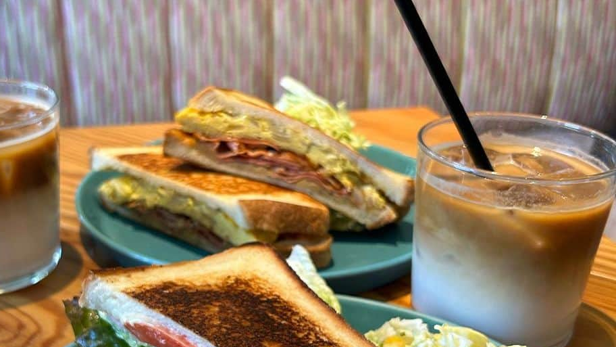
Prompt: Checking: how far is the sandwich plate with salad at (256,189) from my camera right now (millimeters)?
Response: Maybe 741 mm.

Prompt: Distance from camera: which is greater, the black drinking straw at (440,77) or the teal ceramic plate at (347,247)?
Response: The teal ceramic plate sits farther back.

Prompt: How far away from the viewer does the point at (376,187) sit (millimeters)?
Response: Around 752 mm.

